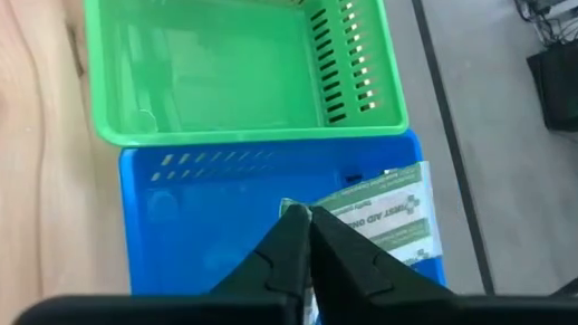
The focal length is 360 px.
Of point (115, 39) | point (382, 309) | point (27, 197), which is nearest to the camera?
point (382, 309)

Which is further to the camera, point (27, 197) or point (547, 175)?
point (547, 175)

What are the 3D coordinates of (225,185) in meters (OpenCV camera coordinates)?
(-0.035, 0.013, 0.197)

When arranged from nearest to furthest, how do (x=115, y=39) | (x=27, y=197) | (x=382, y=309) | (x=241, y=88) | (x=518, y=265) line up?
(x=382, y=309)
(x=27, y=197)
(x=115, y=39)
(x=241, y=88)
(x=518, y=265)

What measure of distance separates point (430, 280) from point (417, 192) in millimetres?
52

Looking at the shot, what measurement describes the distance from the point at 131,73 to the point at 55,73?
3.4 cm

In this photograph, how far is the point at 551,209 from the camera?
2063mm

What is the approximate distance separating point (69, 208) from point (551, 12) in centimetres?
300.3

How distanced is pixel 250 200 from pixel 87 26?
0.117 metres

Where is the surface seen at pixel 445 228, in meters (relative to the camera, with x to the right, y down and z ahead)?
(0.663, 0.279, 1.565)

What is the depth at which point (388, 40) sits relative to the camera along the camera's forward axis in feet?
0.662

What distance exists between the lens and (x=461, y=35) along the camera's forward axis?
1.894 m

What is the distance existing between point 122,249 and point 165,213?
26 mm

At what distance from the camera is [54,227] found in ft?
0.509

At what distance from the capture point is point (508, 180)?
1882 millimetres

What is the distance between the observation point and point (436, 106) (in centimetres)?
168.3

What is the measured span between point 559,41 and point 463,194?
140.5 cm

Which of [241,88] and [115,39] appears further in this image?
[241,88]

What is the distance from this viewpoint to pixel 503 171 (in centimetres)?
187.8

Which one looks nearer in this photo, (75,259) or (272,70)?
(75,259)

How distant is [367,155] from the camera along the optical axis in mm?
213

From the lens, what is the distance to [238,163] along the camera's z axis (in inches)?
6.82

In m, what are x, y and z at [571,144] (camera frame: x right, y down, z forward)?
(1.758, -0.112, 2.313)
